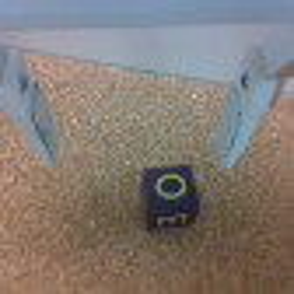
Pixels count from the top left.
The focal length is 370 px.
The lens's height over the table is 10.3 inches.
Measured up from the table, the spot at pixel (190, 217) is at 0.7 inches.
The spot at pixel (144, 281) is 0.0 inches above the table.
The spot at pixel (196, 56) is 0.7 inches above the table.
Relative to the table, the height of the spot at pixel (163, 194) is 1.2 inches.
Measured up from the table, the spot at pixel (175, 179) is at 1.2 inches.
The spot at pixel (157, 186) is 1.2 inches above the table.
